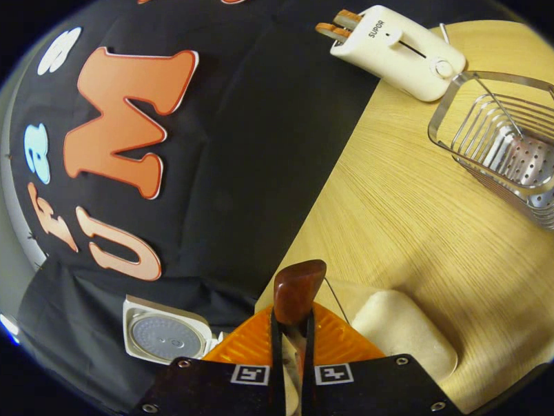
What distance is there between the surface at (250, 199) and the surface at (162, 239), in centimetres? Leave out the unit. 28.5
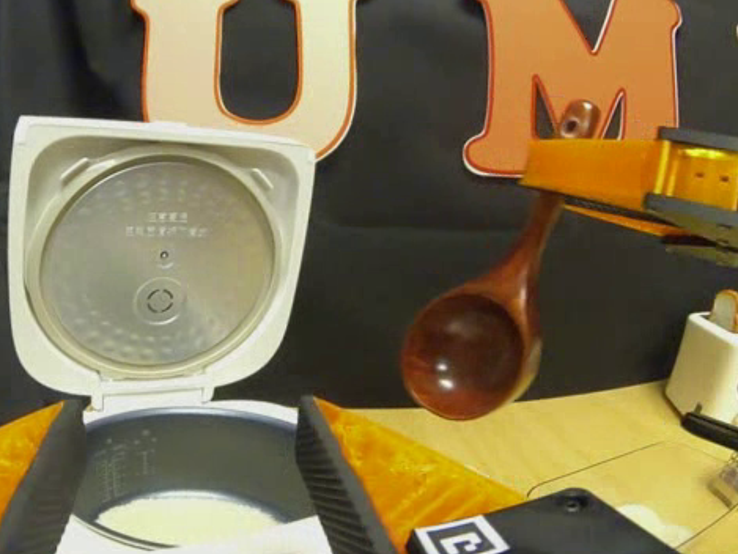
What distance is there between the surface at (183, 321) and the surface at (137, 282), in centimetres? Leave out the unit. 6.0
